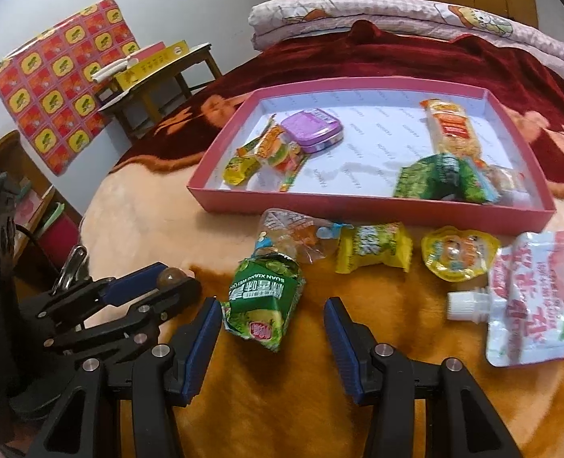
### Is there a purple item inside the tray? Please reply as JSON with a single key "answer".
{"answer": "yes"}

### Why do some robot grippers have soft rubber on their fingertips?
Soft rubber adds grip and helps keep delicate objects from being damaged.

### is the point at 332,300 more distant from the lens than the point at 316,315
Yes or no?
no

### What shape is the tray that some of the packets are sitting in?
The tray is rectangular.

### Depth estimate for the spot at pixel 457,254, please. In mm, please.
111 millimeters

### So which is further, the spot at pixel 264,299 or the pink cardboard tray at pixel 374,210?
the pink cardboard tray

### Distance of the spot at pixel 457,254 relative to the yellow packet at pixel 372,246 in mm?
50 millimeters

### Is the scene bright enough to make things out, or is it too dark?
It is bright enough to make things out clearly.

